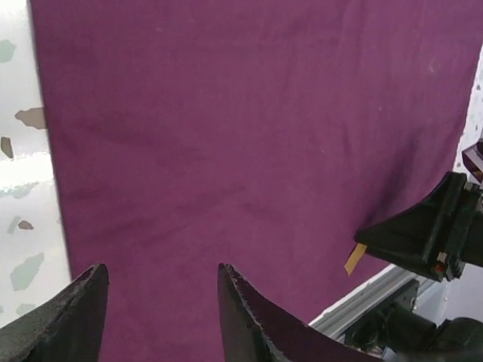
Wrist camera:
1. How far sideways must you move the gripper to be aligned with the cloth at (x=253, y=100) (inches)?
right by 2.3 in
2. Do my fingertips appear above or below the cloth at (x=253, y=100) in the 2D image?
below
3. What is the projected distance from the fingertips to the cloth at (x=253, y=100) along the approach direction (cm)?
17.7 cm
